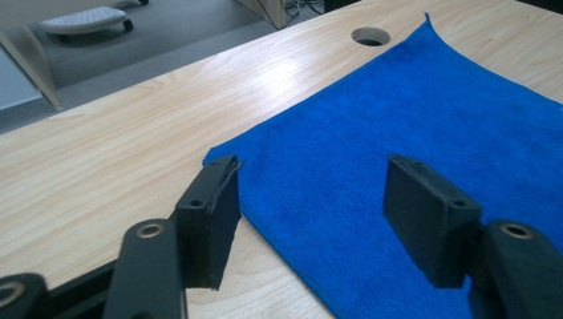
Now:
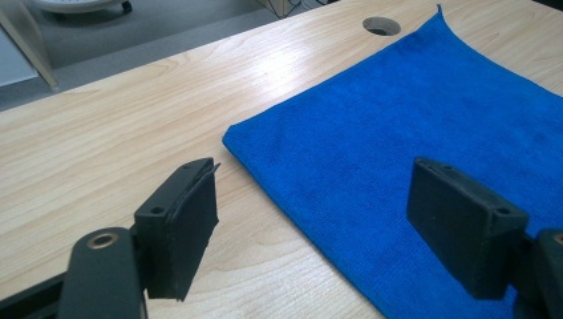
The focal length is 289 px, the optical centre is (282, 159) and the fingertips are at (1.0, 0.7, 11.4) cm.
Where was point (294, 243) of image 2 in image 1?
[275, 272]
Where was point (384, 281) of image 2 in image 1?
[369, 312]
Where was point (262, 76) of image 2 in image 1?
[247, 93]
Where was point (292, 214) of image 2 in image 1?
[273, 241]
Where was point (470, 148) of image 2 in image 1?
[463, 161]
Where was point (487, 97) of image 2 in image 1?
[480, 106]
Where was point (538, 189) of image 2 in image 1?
[536, 204]
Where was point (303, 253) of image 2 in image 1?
[284, 282]
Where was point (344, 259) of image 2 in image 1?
[327, 289]
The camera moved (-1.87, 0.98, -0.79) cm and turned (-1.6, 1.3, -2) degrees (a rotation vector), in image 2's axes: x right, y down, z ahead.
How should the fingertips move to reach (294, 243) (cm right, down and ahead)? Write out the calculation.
In image 1: (275, 272)
Lens distortion: small
Corrected for the turn = (275, 272) rotated by (1.6, -1.3, 2) degrees = (265, 262)
Disparity in x = 265 - 294 = -29 px
Pixels from centre = 265 - 282 = -17 px
Depth = (focal length · move right - pixels from centre · move ahead) / disparity = (289 · (-1.87) - (-17) · (-0.79)) / (-29) = (-540.43 - 13.43) / (-29) = -553.86 / (-29) = 19.1 cm
Right of the camera = (x - centre x) · depth / focal length = (294 - 282) · 19.1 / 289 = 0.8 cm
Down from the camera = (y - centre y) · depth / focal length = (243 - 159) · 19.1 / 289 = 5.6 cm
From the fingertips = (right, down, depth) - fingertips = (0.8, 5.6, 19.1) - (1.0, 0.7, 11.4) = (-0.2, 4.9, 7.7) cm
If I closed now, would that point be between the fingertips? no
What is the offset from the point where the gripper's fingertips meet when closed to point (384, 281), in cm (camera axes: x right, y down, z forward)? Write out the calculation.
In image 1: (369, 312)
Lens distortion: small
Corrected for the turn = (369, 312) rotated by (1.6, -1.3, 2) degrees = (356, 304)
Disparity in x = 356 - 384 = -28 px
Pixels from centre = 356 - 282 = 74 px
Depth = (focal length · move right - pixels from centre · move ahead) / disparity = (289 · (-1.87) - 74 · (-0.79)) / (-28) = (-540.43 - (-58.46)) / (-28) = -481.97 / (-28) = 17.2 cm
Right of the camera = (x - centre x) · depth / focal length = (384 - 282) · 17.2 / 289 = 6.1 cm
Down from the camera = (y - centre y) · depth / focal length = (281 - 159) · 17.2 / 289 = 7.3 cm
From the fingertips = (right, down, depth) - fingertips = (6.1, 7.3, 17.2) - (1.0, 0.7, 11.4) = (5.1, 6.6, 5.8) cm
If I closed now, would that point be between the fingertips? no
